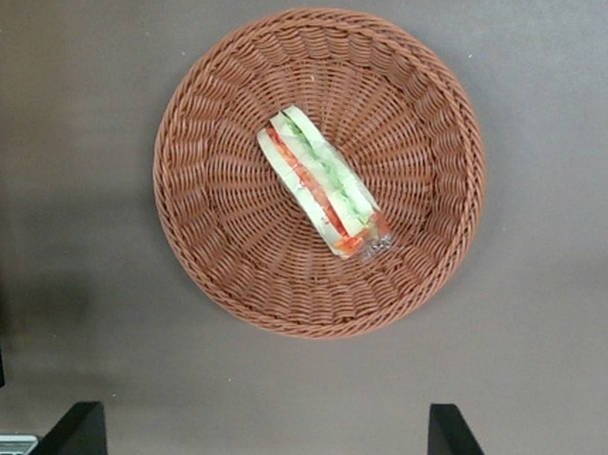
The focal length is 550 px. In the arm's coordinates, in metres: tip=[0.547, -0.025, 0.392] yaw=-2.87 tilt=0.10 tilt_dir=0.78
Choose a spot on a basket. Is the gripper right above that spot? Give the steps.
Basket: pixel (382, 98)
Where the gripper would land: (324, 230)
Gap right in the image ≈ 0.048 m
Gap up in the image ≈ 0.102 m
Image right, in the arm's axes = (cos(yaw), sin(yaw)) = (cos(-2.87), sin(-2.87)) = (-0.963, -0.268)
Image up, in the arm's axes = (-sin(yaw), cos(yaw)) = (0.268, -0.963)
Move = gap right × image right + gap up × image up = 0.048 × (-0.963, -0.268) + 0.102 × (0.268, -0.963) = (-0.019, -0.111) m
New position = tip + move = (0.547, -0.025) + (-0.019, -0.111) = (0.528, -0.136) m
Distance to move = √((-0.019)² + (-0.111)²) = 0.113 m
Lined up (within 0.02 m)? 0.113 ≥ 0.02, so no
